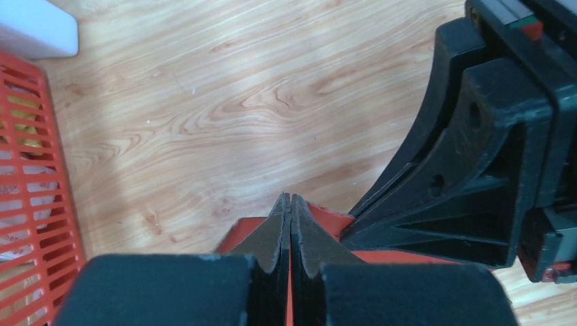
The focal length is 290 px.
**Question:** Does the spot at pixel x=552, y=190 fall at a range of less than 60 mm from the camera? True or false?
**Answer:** false

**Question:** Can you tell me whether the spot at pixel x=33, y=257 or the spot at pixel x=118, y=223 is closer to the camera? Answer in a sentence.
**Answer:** The spot at pixel x=33, y=257 sits closer.

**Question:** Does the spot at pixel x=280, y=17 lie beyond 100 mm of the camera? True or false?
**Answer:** true

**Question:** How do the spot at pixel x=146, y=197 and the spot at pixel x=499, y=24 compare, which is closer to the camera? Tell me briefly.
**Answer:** The spot at pixel x=499, y=24, I think.

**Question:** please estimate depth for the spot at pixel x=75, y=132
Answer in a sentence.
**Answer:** I'd say 345 mm.

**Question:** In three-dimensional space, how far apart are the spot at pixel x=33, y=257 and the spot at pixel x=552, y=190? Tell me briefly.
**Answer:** Close to 387 mm.

